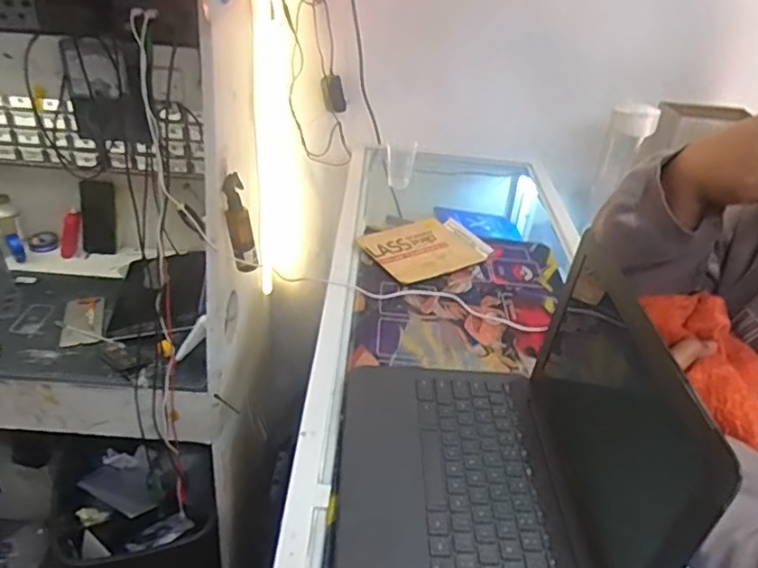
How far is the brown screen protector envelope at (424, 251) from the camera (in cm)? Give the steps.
Edges: (356, 239), (492, 251)
Real span ~ 20.6 cm
Span in the image = sqrt((492 - 356)**2 + (251 - 239)**2) = 137 px
Focal length ~ 610 px
Depth = focal length * real span / span in the image = 610 * 20.6 / 137 = 91.7 cm
